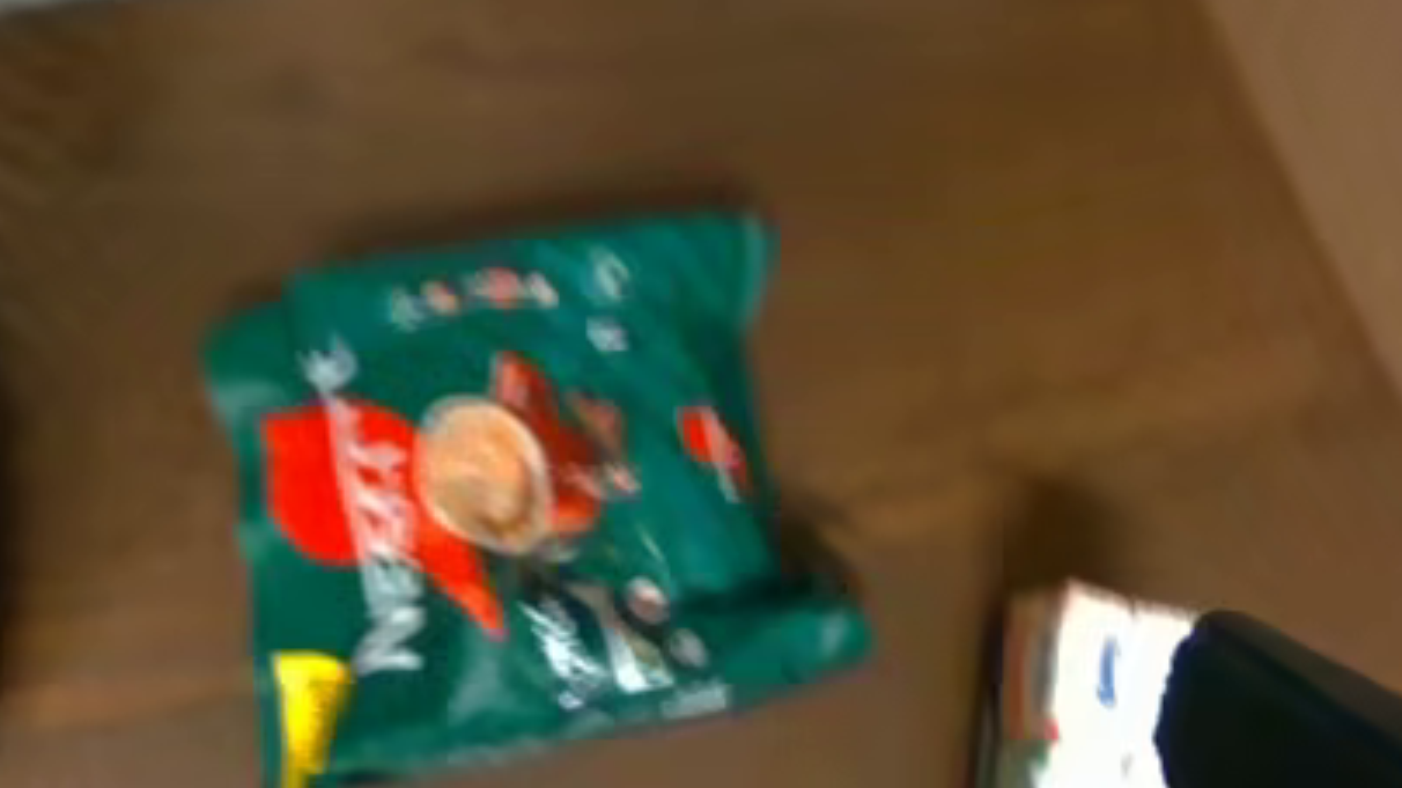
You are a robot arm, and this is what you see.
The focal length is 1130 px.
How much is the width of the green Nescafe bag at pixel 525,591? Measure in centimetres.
About 21.1 cm, judging by the image.
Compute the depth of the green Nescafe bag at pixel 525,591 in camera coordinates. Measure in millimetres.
388 mm.
